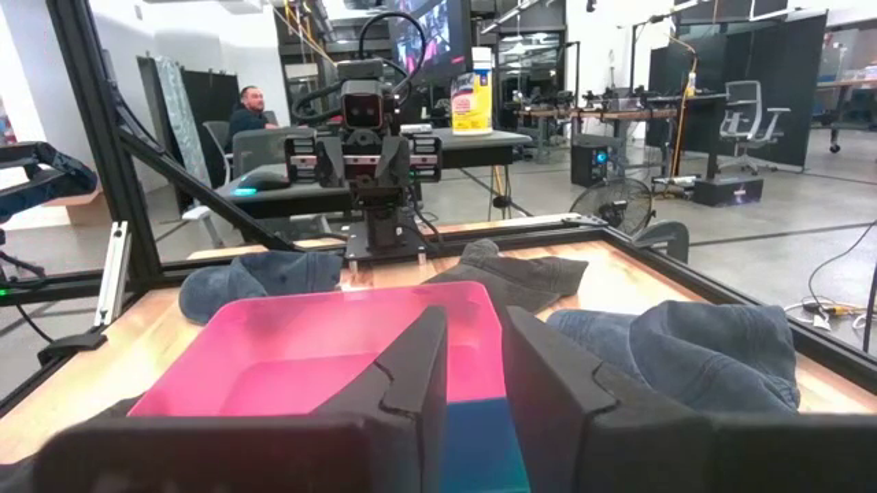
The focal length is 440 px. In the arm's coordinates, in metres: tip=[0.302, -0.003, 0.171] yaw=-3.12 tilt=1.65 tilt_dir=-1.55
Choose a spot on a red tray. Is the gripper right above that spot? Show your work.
Red tray: pixel (317, 358)
Going straight down, the gripper lands: below the picture
Error right in the picture ≈ -0.144 m
Error up in the picture ≈ 0.308 m
Picture right, in the arm's axes = (cos(yaw), sin(yaw)) = (cos(-3.12), sin(-3.12)) = (-1.000, -0.022)
Picture up, in the arm's axes = (-sin(yaw), cos(yaw)) = (0.022, -1.000)
Move = error right · picture right + error up · picture up = -0.144 · (-1.000, -0.022) + 0.308 · (0.022, -1.000) = (0.151, -0.305) m
New position = tip + move = (0.302, -0.003) + (0.151, -0.305) = (0.453, -0.308) m
Length of the move = √(0.151² + (-0.305)²) = 0.340 m
Lined up (within 0.02 m)? 0.340 ≥ 0.02, so no
